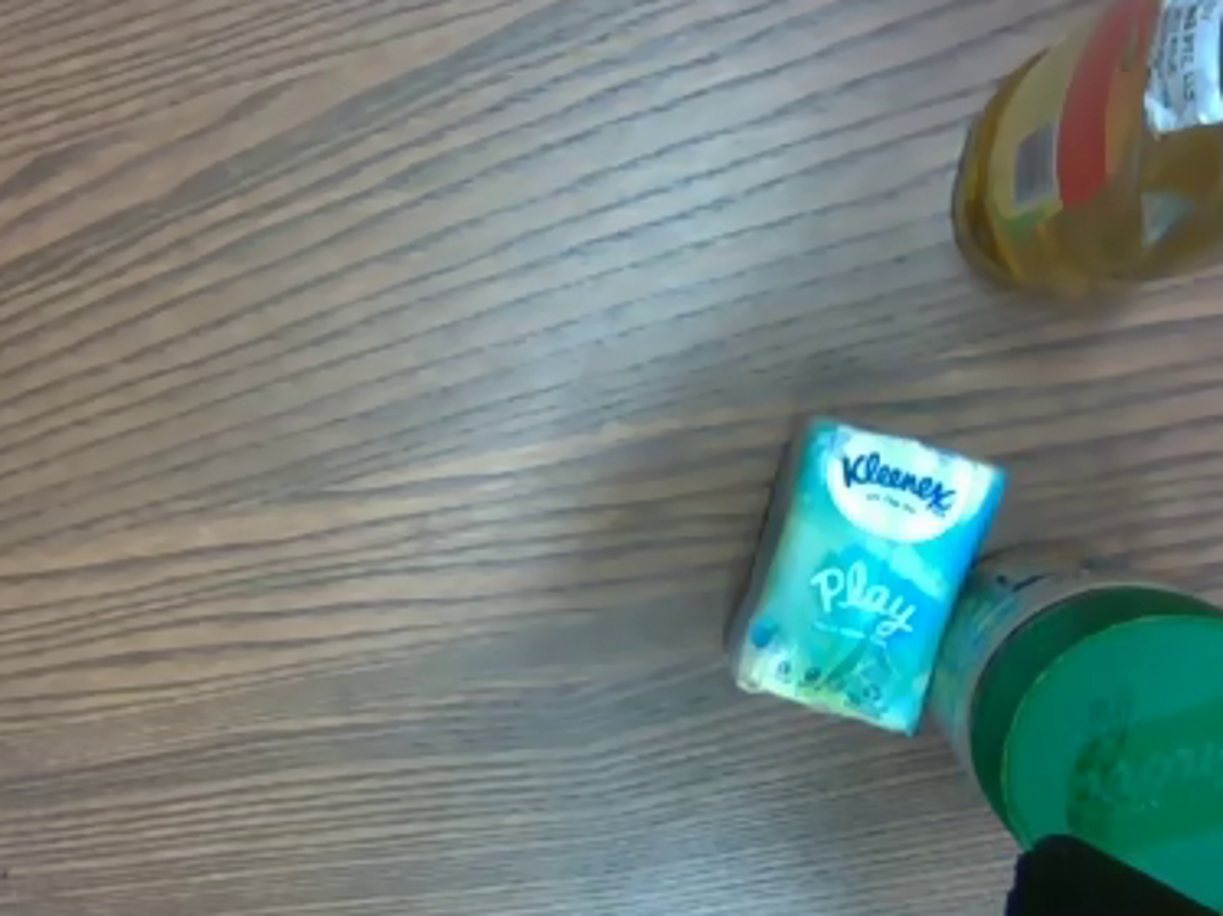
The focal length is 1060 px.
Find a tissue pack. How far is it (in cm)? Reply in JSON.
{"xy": [881, 511], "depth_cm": 26.6}
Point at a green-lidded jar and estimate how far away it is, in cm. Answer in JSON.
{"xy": [1142, 727], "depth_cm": 21.4}
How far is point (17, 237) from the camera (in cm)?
32.9
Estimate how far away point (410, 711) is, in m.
0.33
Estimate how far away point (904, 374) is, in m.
0.29
